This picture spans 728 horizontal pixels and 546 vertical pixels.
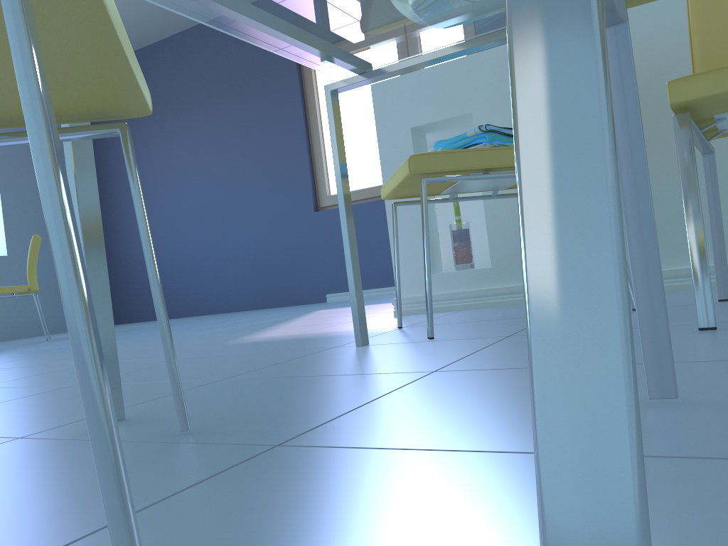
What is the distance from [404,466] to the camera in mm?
455

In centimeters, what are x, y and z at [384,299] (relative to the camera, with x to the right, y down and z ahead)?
(13, 17, 397)

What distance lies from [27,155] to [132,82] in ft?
19.0

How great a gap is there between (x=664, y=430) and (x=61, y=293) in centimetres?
41

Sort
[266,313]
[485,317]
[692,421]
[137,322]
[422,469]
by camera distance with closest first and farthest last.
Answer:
[422,469], [692,421], [485,317], [266,313], [137,322]

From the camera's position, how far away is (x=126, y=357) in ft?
5.98

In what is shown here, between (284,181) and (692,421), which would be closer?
(692,421)

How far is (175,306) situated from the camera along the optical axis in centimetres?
573

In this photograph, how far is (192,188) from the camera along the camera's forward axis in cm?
556

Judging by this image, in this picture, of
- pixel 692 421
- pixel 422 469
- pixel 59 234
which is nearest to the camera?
pixel 59 234

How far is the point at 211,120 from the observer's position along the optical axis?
5.41 metres

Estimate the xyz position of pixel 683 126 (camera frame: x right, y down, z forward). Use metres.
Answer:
(0.48, -0.22, 0.95)

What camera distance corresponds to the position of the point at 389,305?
3083 millimetres

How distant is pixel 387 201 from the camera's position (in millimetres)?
2153

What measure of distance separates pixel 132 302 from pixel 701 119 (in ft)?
18.7

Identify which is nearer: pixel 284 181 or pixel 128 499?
pixel 128 499

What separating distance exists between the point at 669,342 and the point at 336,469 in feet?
0.97

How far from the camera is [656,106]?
1.73 metres

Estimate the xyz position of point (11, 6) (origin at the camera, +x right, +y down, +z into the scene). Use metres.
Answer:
(-0.17, -0.12, 0.29)

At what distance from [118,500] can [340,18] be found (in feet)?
3.06

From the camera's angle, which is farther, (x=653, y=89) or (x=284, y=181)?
(x=284, y=181)

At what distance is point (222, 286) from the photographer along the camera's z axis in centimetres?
544

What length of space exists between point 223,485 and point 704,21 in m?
1.30
